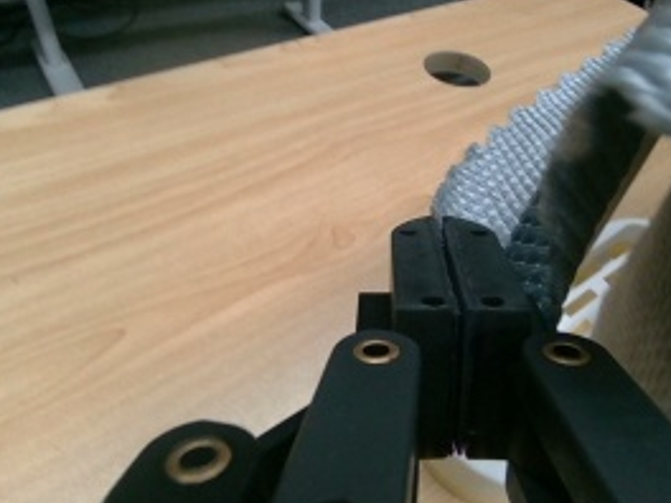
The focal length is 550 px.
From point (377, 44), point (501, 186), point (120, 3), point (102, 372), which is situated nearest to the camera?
point (501, 186)

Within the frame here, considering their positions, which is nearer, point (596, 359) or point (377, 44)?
point (596, 359)

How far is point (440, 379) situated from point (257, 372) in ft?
0.487

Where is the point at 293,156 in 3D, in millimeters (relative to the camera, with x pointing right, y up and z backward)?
(-23, 53, -308)

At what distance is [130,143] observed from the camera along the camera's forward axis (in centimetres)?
30.5

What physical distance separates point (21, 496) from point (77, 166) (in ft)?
0.536

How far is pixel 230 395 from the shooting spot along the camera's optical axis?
212mm

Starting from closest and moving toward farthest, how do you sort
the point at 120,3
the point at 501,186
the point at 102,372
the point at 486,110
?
the point at 501,186 < the point at 102,372 < the point at 486,110 < the point at 120,3

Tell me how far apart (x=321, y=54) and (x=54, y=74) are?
122.2 centimetres

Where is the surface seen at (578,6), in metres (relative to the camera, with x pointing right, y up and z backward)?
(0.225, 0.228, -0.483)

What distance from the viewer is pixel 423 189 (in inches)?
11.68

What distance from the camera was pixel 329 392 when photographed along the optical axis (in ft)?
0.211

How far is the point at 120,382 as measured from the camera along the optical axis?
213 millimetres

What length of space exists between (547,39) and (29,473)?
442 mm

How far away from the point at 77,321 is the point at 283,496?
0.204m

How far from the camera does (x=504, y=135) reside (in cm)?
16.2

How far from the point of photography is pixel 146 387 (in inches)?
8.36

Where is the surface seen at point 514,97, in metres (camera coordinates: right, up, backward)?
(0.124, 0.106, -0.367)

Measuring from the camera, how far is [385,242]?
26.9 cm

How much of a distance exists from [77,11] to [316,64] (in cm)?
158.1

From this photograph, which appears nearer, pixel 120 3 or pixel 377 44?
pixel 377 44

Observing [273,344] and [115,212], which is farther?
[115,212]

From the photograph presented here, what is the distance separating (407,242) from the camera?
0.344ft
